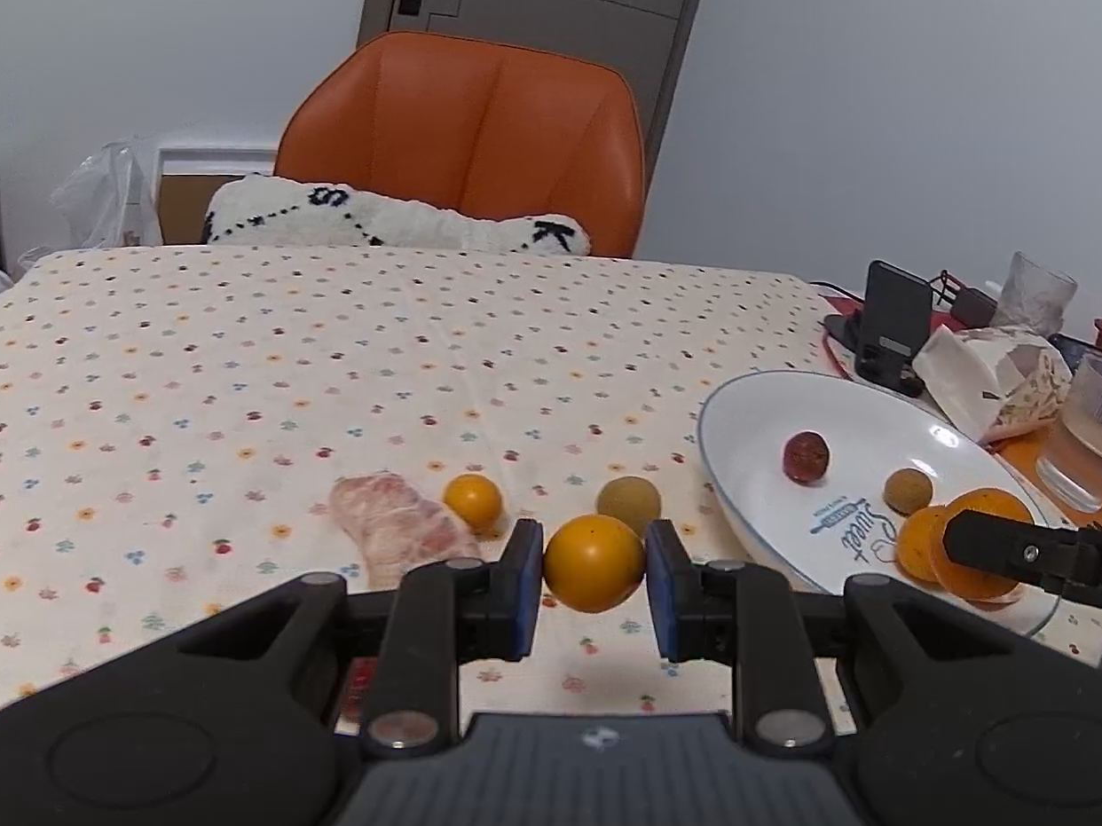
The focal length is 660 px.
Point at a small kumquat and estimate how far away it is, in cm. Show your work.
Pixel: (472, 501)
Endpoints: (453, 478), (497, 520)
Size in the image = sqrt((497 - 453)^2 + (520 - 478)^2) = 61 px
Physical size: about 2.4 cm
Distance from the camera = focal length * physical size / size in the image = 660 * 2.4 / 61 = 26.0 cm
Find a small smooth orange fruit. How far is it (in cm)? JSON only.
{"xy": [594, 563], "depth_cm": 13.6}
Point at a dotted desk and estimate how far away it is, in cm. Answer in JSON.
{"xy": [250, 364], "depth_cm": 32.6}
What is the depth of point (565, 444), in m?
0.33
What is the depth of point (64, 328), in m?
0.30
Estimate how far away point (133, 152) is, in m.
1.18
